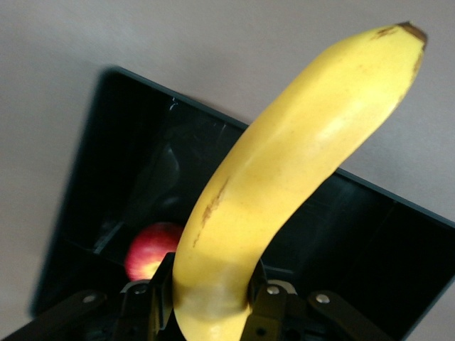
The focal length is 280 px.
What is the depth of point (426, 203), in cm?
31.1
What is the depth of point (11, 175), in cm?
31.9
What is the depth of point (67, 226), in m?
0.25
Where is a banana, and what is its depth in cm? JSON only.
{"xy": [350, 89], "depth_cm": 9.7}
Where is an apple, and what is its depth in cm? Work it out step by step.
Pixel: (158, 239)
Edge pixels: (127, 275), (173, 223)
Size in the image = sqrt((173 - 127)^2 + (275 - 223)^2) = 69 px
Real size ≈ 6.9 cm
Depth = focal length * real size / size in the image = 280 * 6.9 / 69 = 28.0 cm
